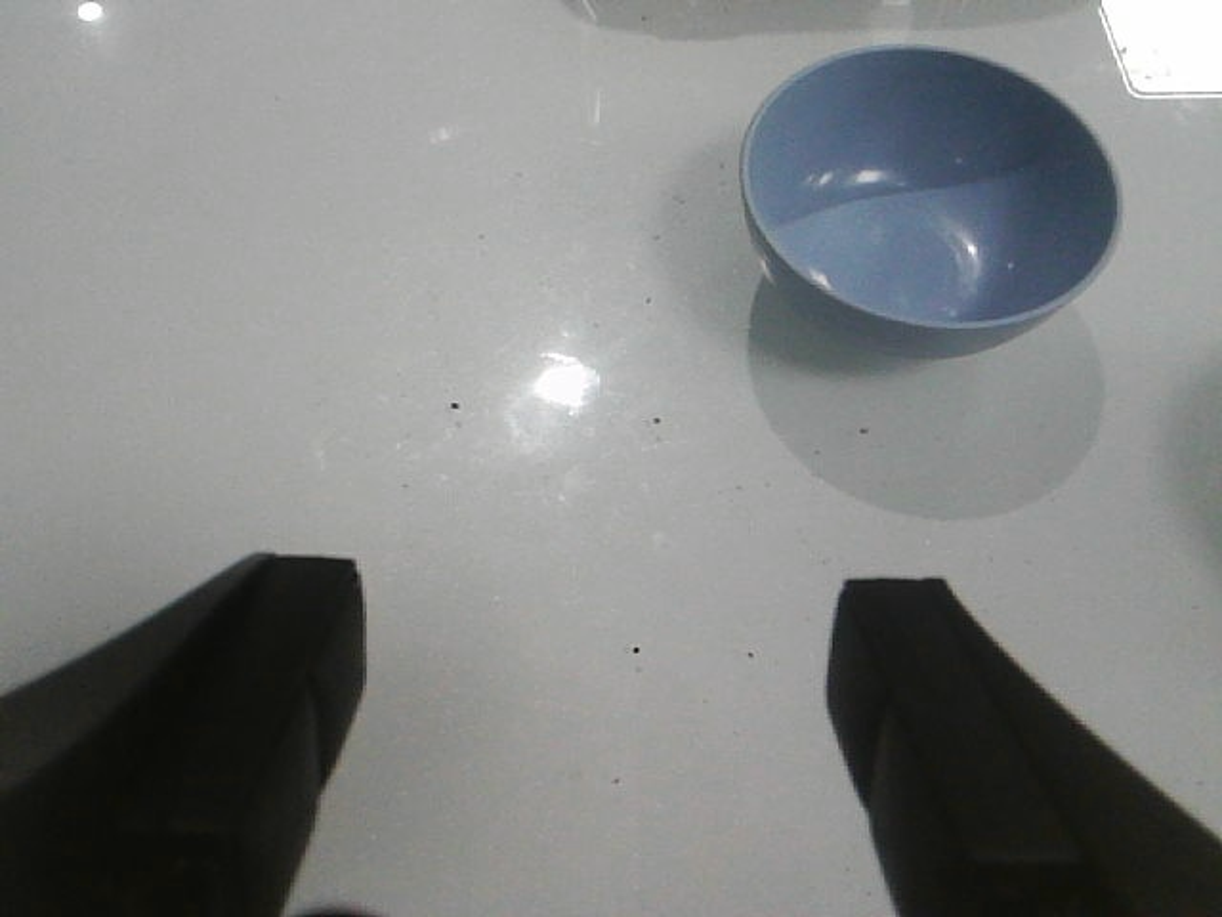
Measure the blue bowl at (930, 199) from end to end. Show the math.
Real size ≈ 13.3 cm
Edges: (756, 115), (1087, 281)
Size in the image = √((1087 − 756)² + (281 − 115)²) = 370 px
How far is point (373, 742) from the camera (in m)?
0.301
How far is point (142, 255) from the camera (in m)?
0.400
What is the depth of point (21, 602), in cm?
32.5
